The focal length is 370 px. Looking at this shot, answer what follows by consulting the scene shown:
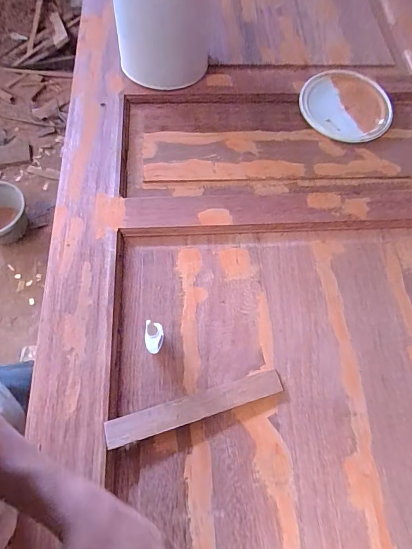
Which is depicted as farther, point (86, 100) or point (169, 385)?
point (86, 100)

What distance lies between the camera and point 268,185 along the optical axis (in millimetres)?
656

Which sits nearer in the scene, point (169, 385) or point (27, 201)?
point (169, 385)

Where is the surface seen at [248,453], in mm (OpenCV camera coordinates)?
(53, 227, 467)

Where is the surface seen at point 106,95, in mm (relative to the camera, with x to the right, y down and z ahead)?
(-197, -357, 737)

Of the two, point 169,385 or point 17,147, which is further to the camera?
point 17,147

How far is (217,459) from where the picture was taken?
0.465 m

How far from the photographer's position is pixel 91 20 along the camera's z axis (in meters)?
0.861

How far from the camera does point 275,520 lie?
0.438m

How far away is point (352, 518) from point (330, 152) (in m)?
0.584

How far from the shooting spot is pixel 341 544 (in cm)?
43.0

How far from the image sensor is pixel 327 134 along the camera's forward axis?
71.3cm

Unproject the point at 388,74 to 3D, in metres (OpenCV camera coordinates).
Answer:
(0.389, -0.428, 0.791)

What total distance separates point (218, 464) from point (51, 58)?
7.177 ft

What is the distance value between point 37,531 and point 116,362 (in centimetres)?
20.3

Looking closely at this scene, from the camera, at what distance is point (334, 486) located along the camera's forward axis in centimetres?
45.6

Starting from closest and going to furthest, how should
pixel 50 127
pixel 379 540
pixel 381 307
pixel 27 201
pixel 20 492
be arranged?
pixel 20 492 → pixel 379 540 → pixel 381 307 → pixel 27 201 → pixel 50 127

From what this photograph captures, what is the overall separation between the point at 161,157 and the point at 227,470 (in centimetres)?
51.4

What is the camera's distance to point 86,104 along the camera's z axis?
722mm

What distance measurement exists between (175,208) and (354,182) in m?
0.327

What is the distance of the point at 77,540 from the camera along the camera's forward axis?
280 mm

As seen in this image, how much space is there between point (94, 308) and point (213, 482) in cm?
28.0

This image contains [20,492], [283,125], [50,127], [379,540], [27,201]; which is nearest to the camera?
[20,492]
